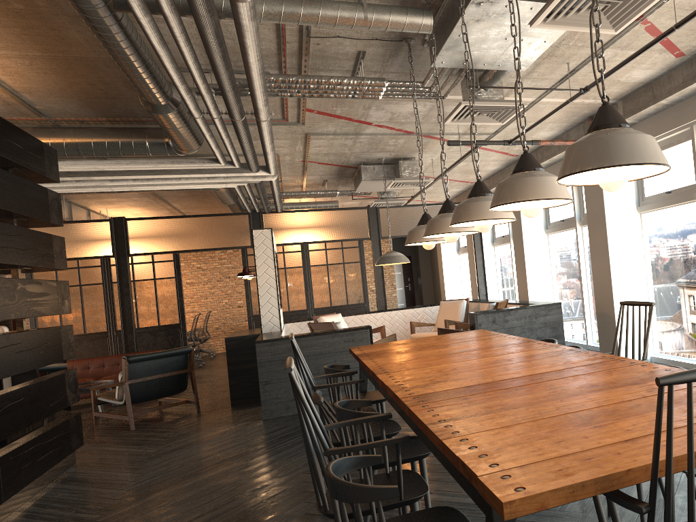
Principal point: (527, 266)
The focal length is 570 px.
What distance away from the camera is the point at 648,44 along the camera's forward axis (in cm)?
396

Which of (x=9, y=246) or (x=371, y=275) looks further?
(x=371, y=275)

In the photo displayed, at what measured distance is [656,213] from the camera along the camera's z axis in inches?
267

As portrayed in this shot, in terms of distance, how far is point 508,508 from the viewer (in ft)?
4.04

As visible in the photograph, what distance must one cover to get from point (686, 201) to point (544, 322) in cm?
228

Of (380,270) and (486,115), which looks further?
(380,270)

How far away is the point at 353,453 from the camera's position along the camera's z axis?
2.79 meters

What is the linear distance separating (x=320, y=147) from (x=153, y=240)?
13.2 feet

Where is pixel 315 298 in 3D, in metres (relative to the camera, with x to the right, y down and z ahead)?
(-4.12, 0.62, 11.02)

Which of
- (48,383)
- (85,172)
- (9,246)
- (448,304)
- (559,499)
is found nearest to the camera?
(559,499)

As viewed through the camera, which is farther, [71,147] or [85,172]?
[85,172]

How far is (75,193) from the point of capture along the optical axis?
6916mm

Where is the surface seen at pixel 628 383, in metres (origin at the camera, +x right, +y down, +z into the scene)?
(0.41, 0.47, 2.28)

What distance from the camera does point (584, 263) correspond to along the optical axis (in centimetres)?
850

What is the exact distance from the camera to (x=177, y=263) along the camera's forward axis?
10.1 meters

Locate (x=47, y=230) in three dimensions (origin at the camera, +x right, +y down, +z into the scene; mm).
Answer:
(-7319, -558, 8618)

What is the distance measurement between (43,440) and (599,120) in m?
4.89

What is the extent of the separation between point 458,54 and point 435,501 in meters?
2.97

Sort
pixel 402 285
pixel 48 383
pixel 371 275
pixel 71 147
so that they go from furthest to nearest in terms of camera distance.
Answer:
pixel 402 285
pixel 371 275
pixel 71 147
pixel 48 383

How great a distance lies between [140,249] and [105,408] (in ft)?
9.01

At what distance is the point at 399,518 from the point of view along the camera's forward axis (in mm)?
1968

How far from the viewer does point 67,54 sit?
3.95m

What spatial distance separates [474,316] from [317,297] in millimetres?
5492
